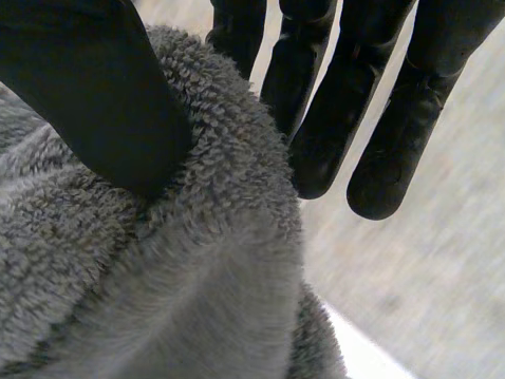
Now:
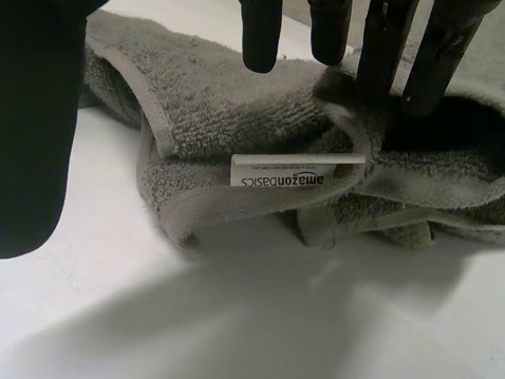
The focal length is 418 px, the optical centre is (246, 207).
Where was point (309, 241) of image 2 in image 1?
out of view
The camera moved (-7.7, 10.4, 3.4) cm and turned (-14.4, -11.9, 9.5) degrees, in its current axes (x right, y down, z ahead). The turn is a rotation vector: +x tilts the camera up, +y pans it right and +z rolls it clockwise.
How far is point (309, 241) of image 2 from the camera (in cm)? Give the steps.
In image 1: out of view, so can't triangulate
Depth by eye ≈ 32.3 cm
